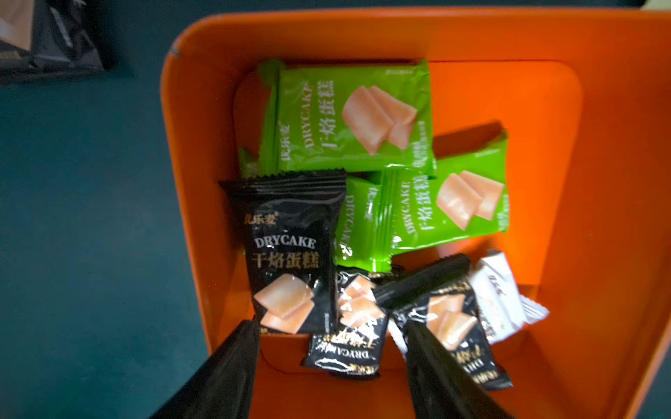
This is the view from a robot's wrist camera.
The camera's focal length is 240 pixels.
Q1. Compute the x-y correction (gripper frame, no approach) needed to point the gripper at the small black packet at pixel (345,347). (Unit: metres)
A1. right 0.007 m and down 0.043 m

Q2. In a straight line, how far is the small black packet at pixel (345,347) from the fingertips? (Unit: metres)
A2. roughly 0.049 m

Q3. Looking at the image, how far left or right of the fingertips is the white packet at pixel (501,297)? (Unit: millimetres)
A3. right 96 mm

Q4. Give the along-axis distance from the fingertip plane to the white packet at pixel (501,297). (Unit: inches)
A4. roughly 1.3 in

